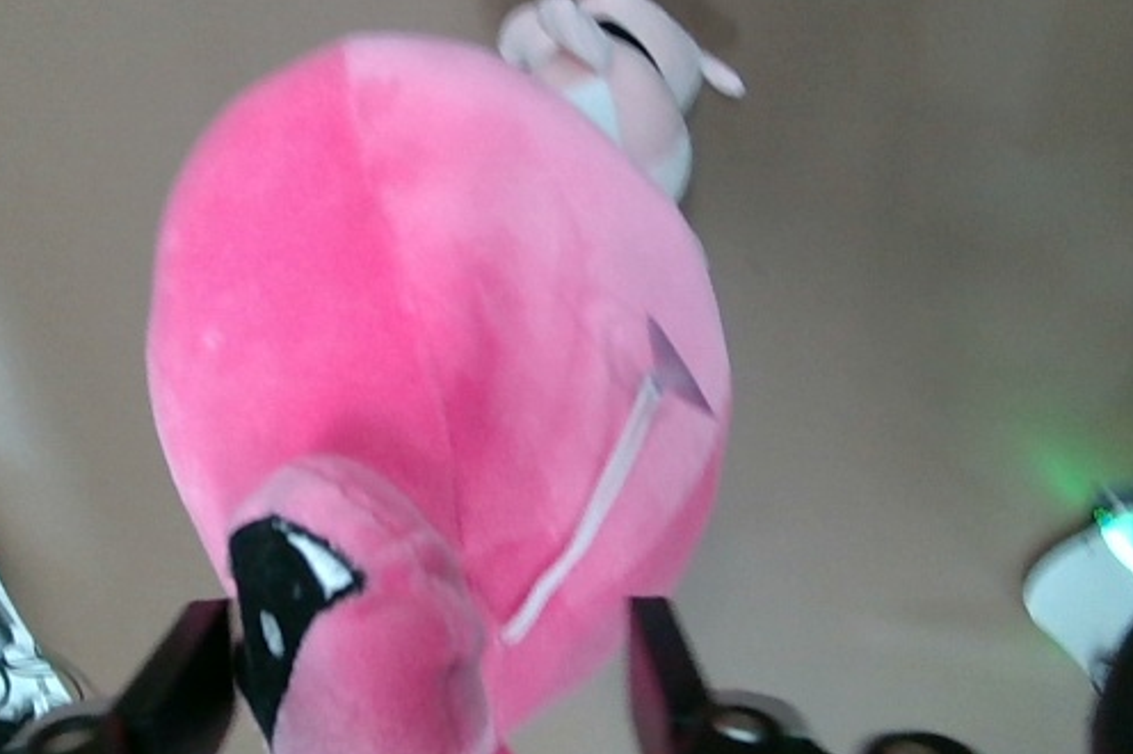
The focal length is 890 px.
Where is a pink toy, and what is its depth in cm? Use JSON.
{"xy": [439, 371], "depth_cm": 14.5}
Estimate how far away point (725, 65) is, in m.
0.552
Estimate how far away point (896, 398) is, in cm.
72.6
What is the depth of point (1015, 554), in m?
0.834
